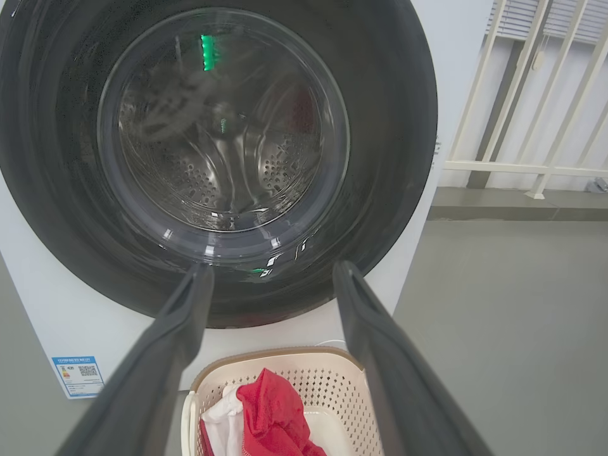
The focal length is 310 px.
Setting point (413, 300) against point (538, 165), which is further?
point (538, 165)

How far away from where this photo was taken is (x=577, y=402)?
69.0cm

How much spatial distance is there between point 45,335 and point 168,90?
42.0 centimetres

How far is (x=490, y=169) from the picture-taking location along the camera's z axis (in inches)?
66.16

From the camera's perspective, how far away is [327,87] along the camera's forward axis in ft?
1.250

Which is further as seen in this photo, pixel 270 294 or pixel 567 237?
pixel 567 237

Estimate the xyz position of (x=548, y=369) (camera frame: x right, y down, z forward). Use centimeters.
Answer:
(59.1, 34.3, 76.7)

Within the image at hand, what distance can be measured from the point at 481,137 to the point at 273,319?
5.351 ft

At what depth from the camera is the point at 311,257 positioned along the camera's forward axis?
45.2cm

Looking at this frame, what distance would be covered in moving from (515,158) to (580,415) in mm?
1422

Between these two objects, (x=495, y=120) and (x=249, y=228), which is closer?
(x=249, y=228)

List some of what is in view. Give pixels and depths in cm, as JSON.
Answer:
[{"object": "door", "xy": [57, 158], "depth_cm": 32.3}, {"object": "clothes", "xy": [272, 418], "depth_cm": 39.6}, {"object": "basket", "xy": [330, 380], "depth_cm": 56.5}]

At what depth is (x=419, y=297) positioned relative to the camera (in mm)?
978

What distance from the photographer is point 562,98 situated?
1603 mm

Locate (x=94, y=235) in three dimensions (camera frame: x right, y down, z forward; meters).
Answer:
(-0.262, 0.010, 0.360)

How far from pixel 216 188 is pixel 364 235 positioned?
0.223m

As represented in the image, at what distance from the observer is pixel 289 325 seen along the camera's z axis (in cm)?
53.6

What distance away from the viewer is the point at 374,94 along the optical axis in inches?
14.52
